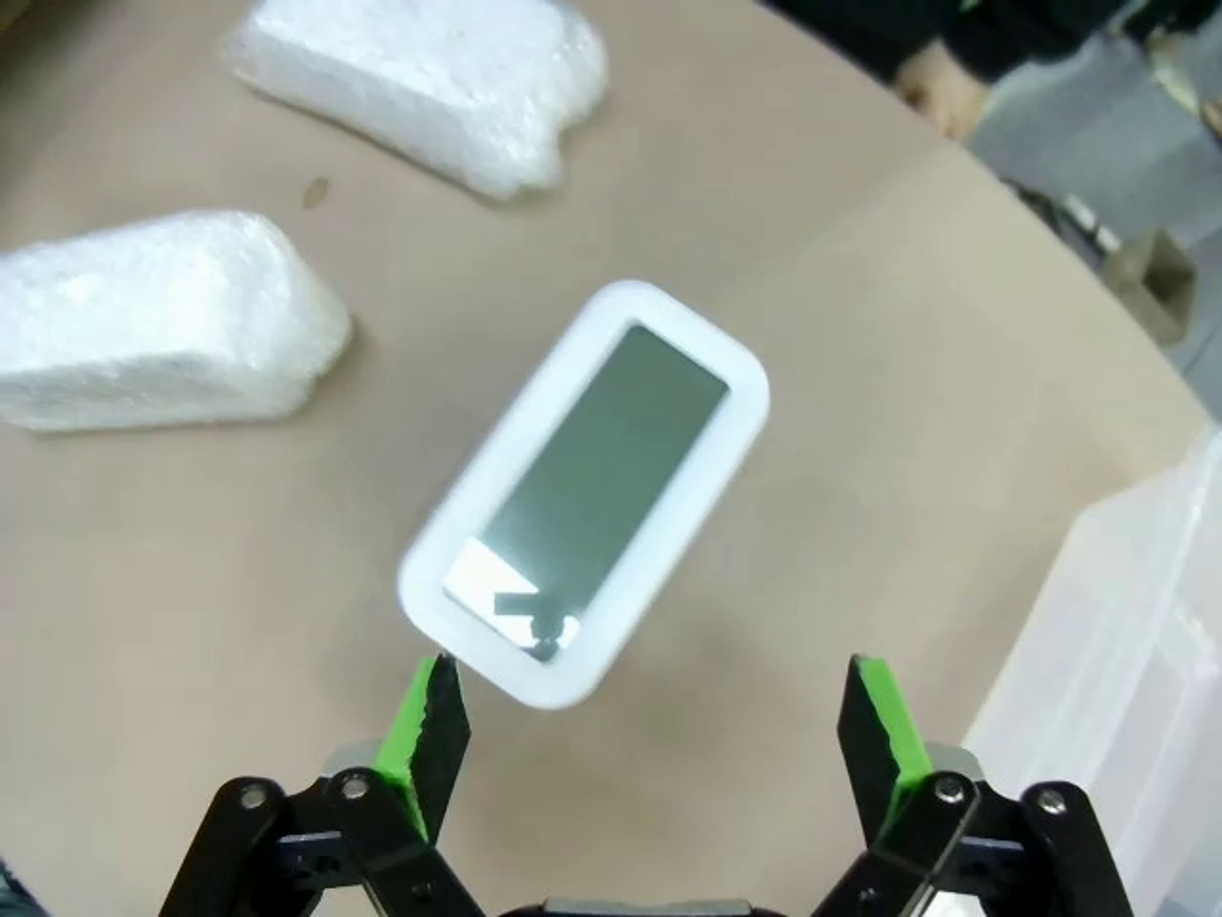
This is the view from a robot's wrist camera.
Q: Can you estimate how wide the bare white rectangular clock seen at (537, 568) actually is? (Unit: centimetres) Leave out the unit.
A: 6.8
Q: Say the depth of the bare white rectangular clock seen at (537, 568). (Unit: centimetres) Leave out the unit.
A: 20.6
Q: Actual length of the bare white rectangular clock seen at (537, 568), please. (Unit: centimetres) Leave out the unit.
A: 13.4
